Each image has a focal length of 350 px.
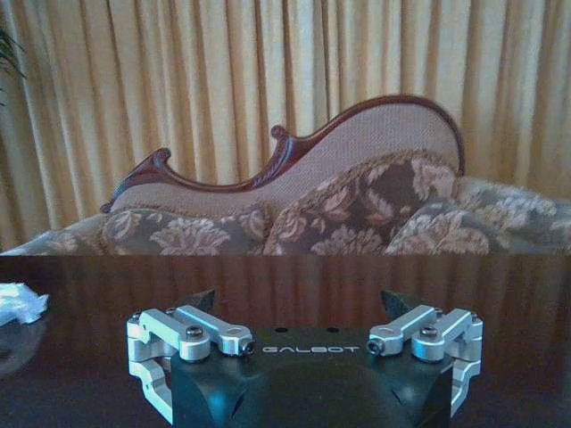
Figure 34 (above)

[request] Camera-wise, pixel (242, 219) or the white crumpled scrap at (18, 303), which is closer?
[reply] The white crumpled scrap at (18, 303).
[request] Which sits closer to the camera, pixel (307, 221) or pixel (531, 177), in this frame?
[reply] Pixel (307, 221), I think.
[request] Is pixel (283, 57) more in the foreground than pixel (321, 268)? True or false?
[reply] False.
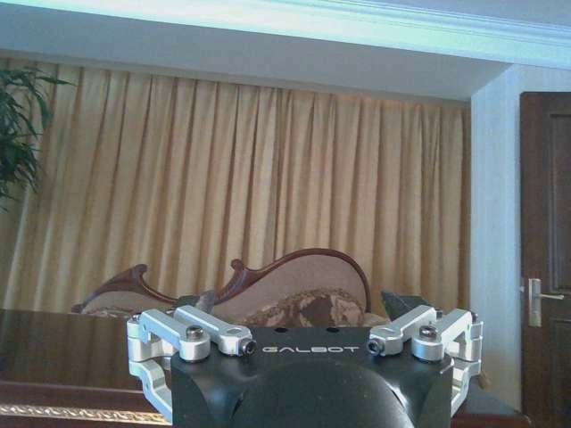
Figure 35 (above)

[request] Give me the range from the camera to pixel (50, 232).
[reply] Looks like 2.53 m.
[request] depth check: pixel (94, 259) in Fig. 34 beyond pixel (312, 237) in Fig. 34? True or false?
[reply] False.
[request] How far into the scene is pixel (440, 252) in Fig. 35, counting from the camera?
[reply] Roughly 2.74 m from the viewpoint.
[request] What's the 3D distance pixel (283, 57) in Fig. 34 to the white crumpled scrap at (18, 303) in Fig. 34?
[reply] 1.92 m or so.
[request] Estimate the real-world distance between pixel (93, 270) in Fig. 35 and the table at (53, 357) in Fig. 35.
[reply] ~2.22 m
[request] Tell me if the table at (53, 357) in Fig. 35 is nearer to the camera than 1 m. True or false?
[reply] True.
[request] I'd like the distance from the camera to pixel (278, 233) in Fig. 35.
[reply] Estimated at 2.65 m.
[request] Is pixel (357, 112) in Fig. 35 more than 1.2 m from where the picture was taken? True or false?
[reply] True.
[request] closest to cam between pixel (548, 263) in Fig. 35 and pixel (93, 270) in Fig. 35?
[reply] That's pixel (548, 263) in Fig. 35.
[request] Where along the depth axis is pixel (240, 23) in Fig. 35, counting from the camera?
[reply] I'd estimate 1.98 m.
